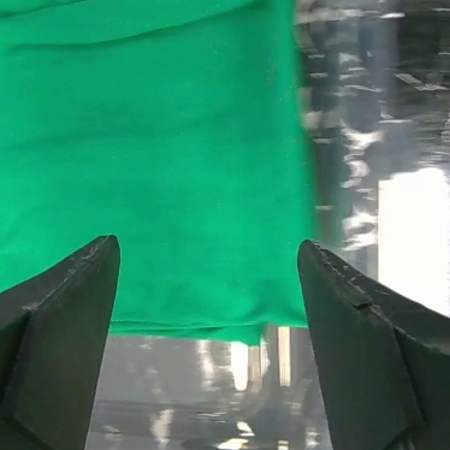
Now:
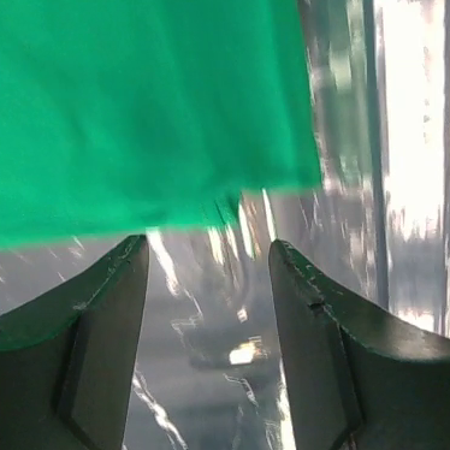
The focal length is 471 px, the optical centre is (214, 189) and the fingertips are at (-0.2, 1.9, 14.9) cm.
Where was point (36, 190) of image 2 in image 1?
[136, 299]
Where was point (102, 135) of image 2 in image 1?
[187, 269]
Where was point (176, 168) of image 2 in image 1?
[230, 301]
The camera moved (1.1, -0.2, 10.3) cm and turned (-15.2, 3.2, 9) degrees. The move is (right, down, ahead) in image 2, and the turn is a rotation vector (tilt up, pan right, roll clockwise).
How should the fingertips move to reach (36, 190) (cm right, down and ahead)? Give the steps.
Same point in image 1: (136, 299)
Lens distortion: small
Without the rotation = (136, 299) rotated by (15.2, -3.2, -9) degrees = (120, 186)
Disparity in x = 120 − 36 = 84 px
Pixels from centre = 120 − 214 = -94 px
Depth = (focal length × move right − pixels from centre × move ahead) / disparity = (471 × 1.1 − (-94) × 10.3) / 84 = (518.1 − (-968.2)) / 84 = 1486.3 / 84 = 17.7 cm
Right of the camera = (x − centre x) × depth / focal length = (36 − 214) × 17.7 / 471 = -6.7 cm
Down from the camera = (y − centre y) × depth / focal length = (190 − 189) × 17.7 / 471 = 0.0 cm
From the fingertips = (right, down, depth) − fingertips = (-6.7, 0.0, 17.7) − (-0.2, 1.9, 14.9) = (-6.5, -1.9, 2.8) cm
If I closed now, would that point be between the fingertips? no
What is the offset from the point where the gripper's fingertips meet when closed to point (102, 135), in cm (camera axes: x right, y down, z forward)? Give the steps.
Same point in image 1: (187, 269)
Lens distortion: small
Without the rotation = (187, 269) rotated by (15.2, -3.2, -9) degrees = (164, 149)
Disparity in x = 164 − 102 = 62 px
Pixels from centre = 164 − 214 = -50 px
Depth = (focal length × move right − pixels from centre × move ahead) / disparity = (471 × 1.1 − (-50) × 10.3) / 62 = (518.1 − (-515)) / 62 = 1033.1 / 62 = 16.7 cm
Right of the camera = (x − centre x) × depth / focal length = (102 − 214) × 16.7 / 471 = -4.0 cm
Down from the camera = (y − centre y) × depth / focal length = (135 − 189) × 16.7 / 471 = -1.9 cm
From the fingertips = (right, down, depth) − fingertips = (-4.0, -1.9, 16.7) − (-0.2, 1.9, 14.9) = (-3.8, -3.8, 1.8) cm
If I closed now, would that point be between the fingertips? no
